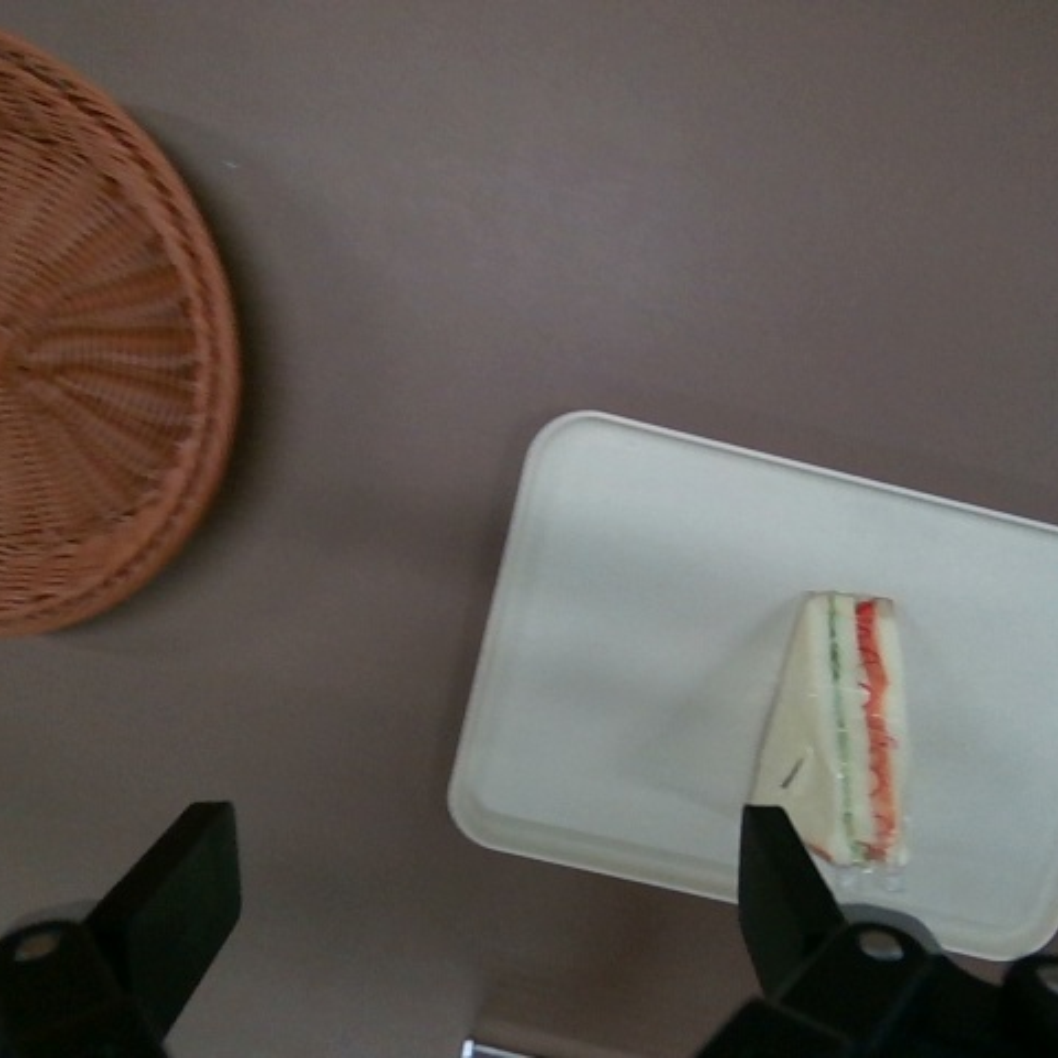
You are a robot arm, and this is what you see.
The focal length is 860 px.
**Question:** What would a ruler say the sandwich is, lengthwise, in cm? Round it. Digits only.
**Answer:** 14

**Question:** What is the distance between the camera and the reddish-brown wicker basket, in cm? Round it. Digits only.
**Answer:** 44

